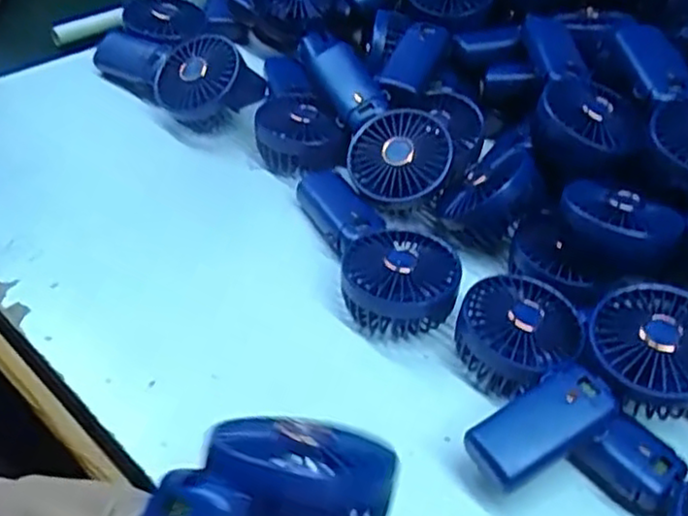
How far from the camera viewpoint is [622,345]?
0.449 m

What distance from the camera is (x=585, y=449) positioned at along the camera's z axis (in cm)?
43.5

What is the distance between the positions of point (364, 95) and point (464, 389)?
0.916 feet

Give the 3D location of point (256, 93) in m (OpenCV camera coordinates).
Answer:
(-0.089, -0.169, 0.732)

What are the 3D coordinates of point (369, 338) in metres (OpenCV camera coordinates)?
(0.019, 0.059, 0.519)

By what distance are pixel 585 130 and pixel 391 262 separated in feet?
0.601

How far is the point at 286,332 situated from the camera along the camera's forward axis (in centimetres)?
52.9

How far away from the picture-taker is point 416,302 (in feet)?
1.613

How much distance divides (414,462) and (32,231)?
356mm

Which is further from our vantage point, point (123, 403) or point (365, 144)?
point (365, 144)

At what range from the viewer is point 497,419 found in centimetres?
42.4

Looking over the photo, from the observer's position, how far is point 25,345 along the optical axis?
50.8cm

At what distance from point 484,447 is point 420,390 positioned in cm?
8.1

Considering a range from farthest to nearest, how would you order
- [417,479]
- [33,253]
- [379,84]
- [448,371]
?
[379,84]
[33,253]
[448,371]
[417,479]

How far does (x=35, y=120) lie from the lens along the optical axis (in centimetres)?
69.6

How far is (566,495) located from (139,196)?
1.395 ft

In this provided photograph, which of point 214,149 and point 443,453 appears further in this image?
point 214,149

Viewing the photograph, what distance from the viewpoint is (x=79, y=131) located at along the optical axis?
68.8cm

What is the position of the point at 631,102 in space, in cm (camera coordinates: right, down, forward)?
(23.4, -12.7, 56.4)

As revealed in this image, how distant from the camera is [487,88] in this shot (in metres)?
0.682

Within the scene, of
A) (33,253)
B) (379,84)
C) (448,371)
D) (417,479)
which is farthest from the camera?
(379,84)

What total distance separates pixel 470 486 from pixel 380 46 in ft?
1.501
